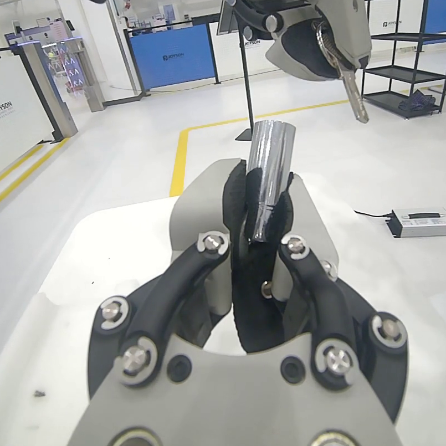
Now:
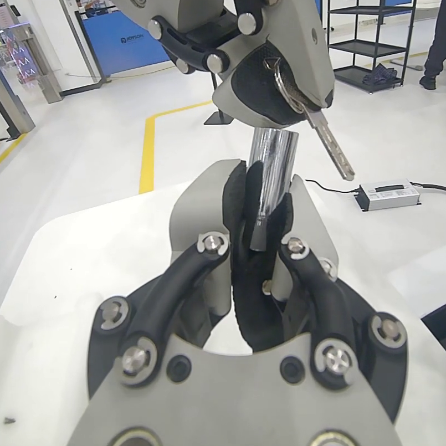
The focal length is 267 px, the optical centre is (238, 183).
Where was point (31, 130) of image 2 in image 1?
[73, 135]
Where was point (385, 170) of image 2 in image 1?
[420, 198]
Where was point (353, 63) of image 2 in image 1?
[389, 89]
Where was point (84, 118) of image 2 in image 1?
[122, 127]
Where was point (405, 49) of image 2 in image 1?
[445, 77]
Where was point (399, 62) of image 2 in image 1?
[438, 89]
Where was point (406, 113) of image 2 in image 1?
[444, 141]
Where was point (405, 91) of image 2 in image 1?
[443, 118]
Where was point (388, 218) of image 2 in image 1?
[422, 246]
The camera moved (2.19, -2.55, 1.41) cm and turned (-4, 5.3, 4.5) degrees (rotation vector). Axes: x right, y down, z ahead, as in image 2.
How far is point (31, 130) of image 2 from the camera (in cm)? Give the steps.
Match in image 1: (73, 135)
Lens distortion: too large to triangulate
Depth by eye ≈ 332.6 cm
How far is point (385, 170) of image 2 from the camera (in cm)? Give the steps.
Match in image 1: (420, 198)
Lens distortion: too large to triangulate
Depth by eye ≈ 156.8 cm
